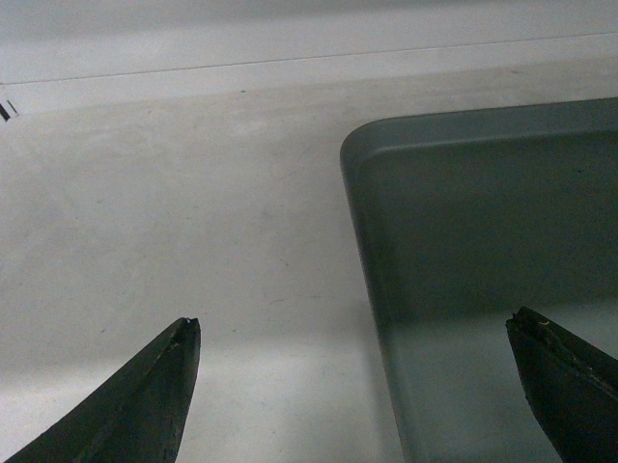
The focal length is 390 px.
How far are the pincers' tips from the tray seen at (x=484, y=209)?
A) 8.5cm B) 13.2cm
B)
